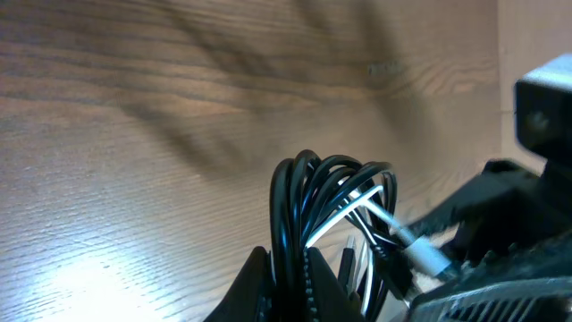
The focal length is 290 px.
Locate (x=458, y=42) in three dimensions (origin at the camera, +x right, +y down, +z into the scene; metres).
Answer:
(0.338, -0.236, 0.573)

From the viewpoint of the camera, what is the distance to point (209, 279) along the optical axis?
267mm

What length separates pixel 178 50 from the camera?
0.794 feet

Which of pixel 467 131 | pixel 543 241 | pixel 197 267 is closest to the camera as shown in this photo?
pixel 543 241

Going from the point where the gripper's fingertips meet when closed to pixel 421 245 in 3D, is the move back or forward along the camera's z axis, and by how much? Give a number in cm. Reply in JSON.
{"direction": "forward", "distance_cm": 5.4}

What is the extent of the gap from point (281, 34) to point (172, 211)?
20.8cm

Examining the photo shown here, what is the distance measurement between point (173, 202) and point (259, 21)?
19.3 cm

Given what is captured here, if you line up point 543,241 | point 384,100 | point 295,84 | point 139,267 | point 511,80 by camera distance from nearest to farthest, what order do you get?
1. point 543,241
2. point 139,267
3. point 295,84
4. point 384,100
5. point 511,80

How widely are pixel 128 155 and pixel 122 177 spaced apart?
17 mm

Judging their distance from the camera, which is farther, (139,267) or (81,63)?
(139,267)

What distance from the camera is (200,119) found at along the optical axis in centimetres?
25.6

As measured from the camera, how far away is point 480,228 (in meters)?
0.158

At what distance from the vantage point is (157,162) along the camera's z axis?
0.235 meters

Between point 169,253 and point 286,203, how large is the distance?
0.190 meters

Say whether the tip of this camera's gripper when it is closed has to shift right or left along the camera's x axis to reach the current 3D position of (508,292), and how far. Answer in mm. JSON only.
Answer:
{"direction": "right", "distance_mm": 84}

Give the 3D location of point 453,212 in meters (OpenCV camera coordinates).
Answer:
(0.086, 0.027, 0.150)

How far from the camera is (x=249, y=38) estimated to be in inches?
11.15

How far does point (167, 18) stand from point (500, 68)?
81.3cm

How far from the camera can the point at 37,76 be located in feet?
0.616

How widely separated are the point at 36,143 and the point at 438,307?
9.75 inches

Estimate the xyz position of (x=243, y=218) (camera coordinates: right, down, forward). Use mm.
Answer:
(-44, 57, 287)

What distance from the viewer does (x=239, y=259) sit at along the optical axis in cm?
28.6

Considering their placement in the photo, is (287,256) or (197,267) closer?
(287,256)

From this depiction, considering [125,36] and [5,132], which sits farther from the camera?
[125,36]

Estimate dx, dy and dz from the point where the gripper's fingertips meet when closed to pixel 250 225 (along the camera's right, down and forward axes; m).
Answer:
(-0.037, 0.031, 0.197)

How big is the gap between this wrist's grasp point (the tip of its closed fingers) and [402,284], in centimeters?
9.1

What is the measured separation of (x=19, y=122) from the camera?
18.3 centimetres
